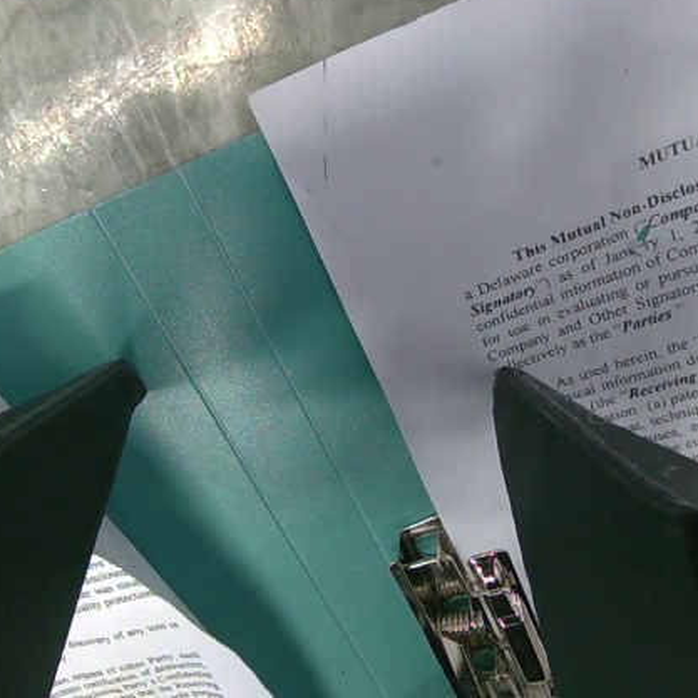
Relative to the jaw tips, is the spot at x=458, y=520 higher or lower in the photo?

lower

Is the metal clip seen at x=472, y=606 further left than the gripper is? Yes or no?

no

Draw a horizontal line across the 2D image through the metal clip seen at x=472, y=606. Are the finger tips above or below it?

above

